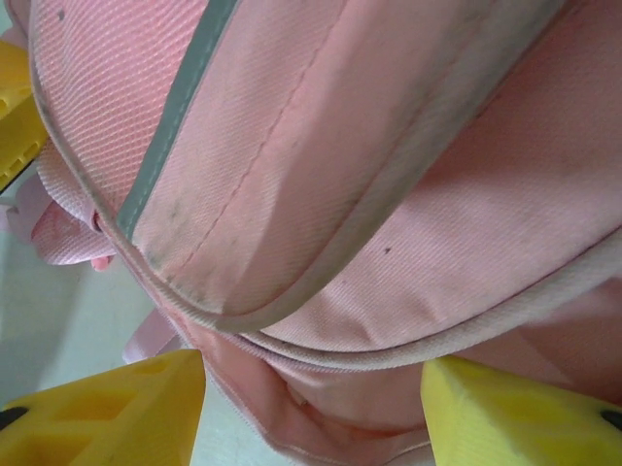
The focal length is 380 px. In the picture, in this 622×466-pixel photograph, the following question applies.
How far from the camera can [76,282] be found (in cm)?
29.2

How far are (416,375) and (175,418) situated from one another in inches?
2.74

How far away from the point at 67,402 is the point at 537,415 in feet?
0.272

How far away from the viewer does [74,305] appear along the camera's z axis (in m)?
0.293

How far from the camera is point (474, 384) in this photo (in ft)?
0.240

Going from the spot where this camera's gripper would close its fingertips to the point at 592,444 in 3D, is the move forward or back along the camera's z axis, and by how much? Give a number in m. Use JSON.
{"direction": "back", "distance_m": 0.036}

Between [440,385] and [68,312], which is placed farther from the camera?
[68,312]

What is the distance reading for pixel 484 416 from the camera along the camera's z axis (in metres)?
0.064

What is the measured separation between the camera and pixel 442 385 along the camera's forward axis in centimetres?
8.2

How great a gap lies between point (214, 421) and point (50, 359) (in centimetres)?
17.6

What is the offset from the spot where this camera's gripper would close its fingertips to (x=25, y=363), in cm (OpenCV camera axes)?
(-24.6, 8.1, 23.3)

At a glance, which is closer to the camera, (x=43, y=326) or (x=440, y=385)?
(x=440, y=385)

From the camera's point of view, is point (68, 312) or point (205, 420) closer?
point (205, 420)

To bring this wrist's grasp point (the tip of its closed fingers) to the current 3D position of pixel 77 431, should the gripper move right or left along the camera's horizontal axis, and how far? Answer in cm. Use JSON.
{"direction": "left", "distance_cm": 3.8}

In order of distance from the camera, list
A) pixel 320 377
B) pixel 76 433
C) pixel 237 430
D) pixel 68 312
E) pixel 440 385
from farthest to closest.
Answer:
pixel 68 312 → pixel 237 430 → pixel 320 377 → pixel 440 385 → pixel 76 433

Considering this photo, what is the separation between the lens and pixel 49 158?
0.686 ft

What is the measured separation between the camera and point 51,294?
308 mm

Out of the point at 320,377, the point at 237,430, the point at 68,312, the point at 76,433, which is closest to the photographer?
the point at 76,433

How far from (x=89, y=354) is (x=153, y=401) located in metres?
0.266

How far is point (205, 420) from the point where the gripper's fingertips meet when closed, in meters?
0.174

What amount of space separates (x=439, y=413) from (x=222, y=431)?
0.182m

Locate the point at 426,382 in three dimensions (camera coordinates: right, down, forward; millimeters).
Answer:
(29, 36, 92)

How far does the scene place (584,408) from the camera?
65 mm

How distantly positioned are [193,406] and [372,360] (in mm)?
45

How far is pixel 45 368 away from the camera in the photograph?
1.030ft

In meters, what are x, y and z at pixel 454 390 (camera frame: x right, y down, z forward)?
(0.029, 0.032, 0.075)

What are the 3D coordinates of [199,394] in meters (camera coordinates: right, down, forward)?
(-0.026, 0.039, 0.091)
